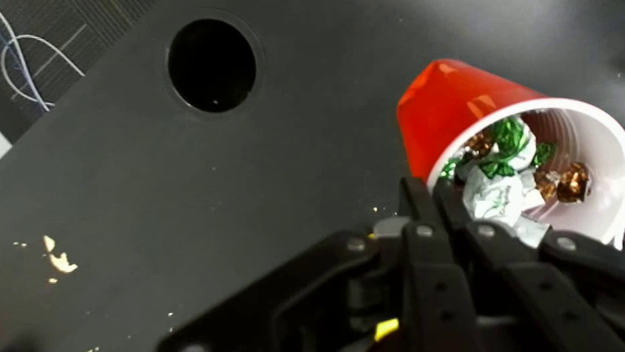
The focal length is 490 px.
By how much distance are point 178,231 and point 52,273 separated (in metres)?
0.145

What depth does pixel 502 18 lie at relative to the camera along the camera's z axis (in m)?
0.340

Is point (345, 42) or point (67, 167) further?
point (67, 167)

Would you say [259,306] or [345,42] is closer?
[259,306]

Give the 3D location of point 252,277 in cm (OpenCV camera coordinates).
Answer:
(-5.4, 9.2, 45.1)

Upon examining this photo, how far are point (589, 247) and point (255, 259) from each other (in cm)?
35.4

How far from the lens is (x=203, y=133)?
41.4 centimetres

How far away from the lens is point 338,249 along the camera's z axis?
11.9 cm

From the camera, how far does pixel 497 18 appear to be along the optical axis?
341mm

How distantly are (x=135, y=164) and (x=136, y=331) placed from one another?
6.95 inches

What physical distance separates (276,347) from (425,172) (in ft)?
0.319

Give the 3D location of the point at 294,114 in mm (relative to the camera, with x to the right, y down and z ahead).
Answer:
(-14, -50, 393)

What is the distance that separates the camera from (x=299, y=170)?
1.339ft

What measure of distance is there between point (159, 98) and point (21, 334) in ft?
1.014

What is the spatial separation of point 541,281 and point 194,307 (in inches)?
16.58

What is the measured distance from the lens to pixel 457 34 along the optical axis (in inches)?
13.77

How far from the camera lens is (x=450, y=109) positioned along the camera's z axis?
0.182 meters

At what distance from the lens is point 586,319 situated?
0.087 m

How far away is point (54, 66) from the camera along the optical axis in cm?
122.8

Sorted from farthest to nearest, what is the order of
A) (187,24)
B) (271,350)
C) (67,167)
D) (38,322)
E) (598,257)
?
(38,322) > (67,167) > (187,24) > (598,257) > (271,350)

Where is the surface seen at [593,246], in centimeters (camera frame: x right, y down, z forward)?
(6.9, 1.7, 11.7)

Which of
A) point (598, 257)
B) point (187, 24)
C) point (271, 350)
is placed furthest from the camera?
point (187, 24)
